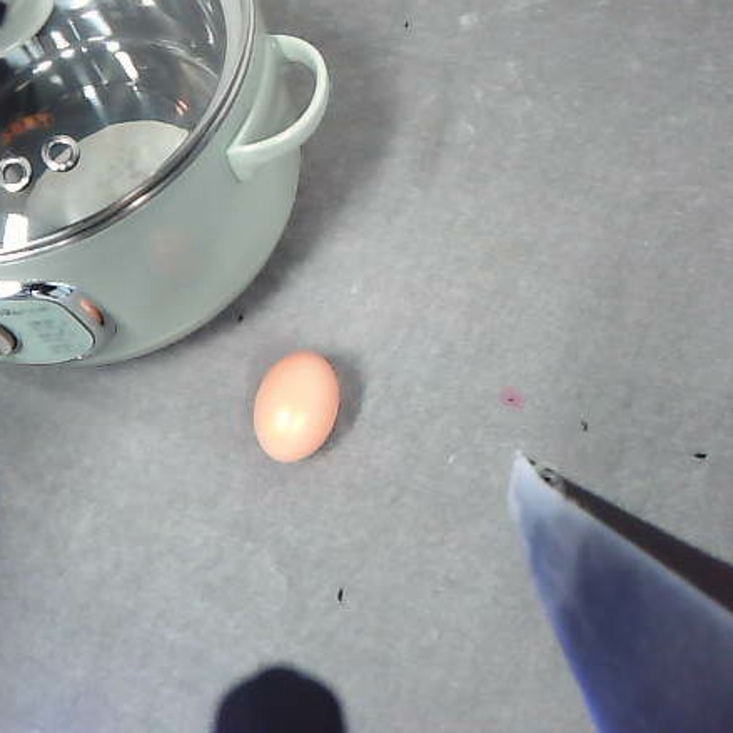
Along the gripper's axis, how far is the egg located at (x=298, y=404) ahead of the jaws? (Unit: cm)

22.3 cm more.

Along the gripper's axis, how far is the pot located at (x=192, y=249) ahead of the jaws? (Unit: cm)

24.1 cm more.

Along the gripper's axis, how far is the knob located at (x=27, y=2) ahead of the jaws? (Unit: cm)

25.7 cm more.

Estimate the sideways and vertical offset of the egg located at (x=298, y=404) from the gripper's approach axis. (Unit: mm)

You'd move 15 mm to the right and 100 mm down.

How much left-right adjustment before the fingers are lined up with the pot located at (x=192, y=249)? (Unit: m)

About 0.037 m to the left.

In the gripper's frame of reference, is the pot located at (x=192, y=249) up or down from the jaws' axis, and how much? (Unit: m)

It's 0.024 m down in the gripper's frame.

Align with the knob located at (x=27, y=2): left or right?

Looks like left.

